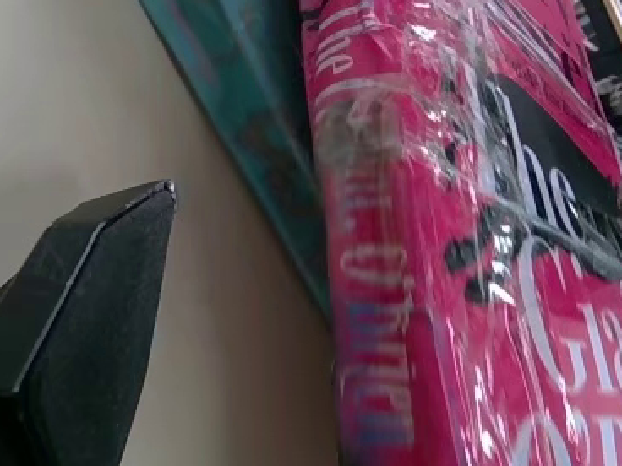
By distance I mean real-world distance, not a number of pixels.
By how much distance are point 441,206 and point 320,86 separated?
0.112 feet

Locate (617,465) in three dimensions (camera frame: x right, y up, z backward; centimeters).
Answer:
(7.1, -5.4, -15.6)

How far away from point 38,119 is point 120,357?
64 millimetres

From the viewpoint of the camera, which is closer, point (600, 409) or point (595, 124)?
point (600, 409)

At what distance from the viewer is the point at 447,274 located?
4.61 inches

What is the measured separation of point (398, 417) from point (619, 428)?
0.088m

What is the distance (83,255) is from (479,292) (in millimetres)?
76

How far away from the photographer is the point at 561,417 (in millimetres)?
139

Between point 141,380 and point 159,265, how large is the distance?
0.64 inches

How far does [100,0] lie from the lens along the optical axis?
0.147m

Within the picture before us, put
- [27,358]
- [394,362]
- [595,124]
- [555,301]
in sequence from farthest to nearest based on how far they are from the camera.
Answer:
1. [595,124]
2. [555,301]
3. [394,362]
4. [27,358]

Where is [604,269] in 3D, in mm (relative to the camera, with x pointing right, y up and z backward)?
(87, -11, -195)

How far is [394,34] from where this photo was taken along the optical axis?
0.433 ft

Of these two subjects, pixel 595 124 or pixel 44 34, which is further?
pixel 595 124

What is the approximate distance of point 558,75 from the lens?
231mm

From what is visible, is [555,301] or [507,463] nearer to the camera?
[507,463]

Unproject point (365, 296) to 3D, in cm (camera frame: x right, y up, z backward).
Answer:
(0.9, -1.1, -11.4)

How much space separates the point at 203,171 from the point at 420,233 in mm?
56

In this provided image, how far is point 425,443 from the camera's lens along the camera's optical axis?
0.104 metres

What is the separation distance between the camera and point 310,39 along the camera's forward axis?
13.8 cm

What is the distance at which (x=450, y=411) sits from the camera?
105mm

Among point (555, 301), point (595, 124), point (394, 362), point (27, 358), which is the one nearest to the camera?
point (27, 358)

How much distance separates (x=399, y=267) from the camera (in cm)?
11.3
